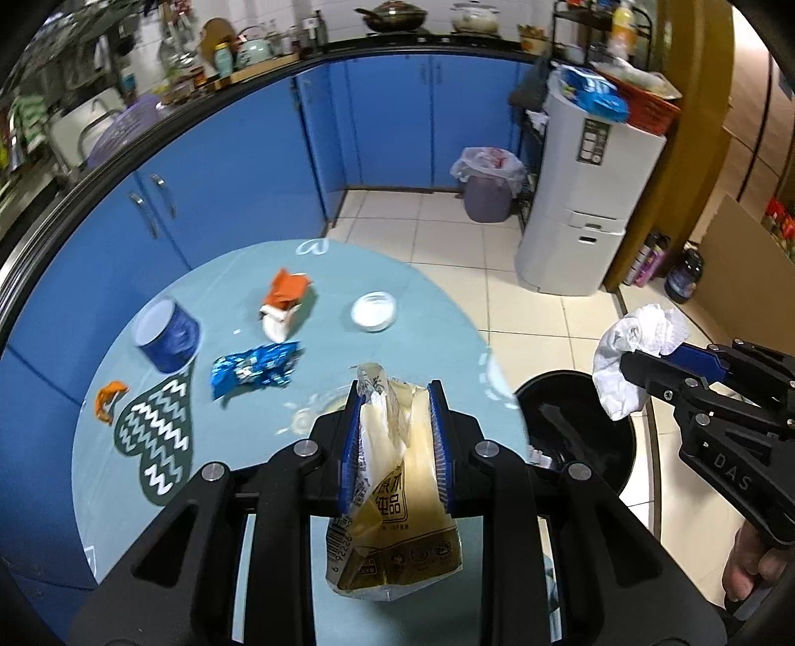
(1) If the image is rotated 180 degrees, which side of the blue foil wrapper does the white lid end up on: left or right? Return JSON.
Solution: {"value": "left"}
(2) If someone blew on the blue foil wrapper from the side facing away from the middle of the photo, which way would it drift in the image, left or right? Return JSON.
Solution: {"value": "right"}
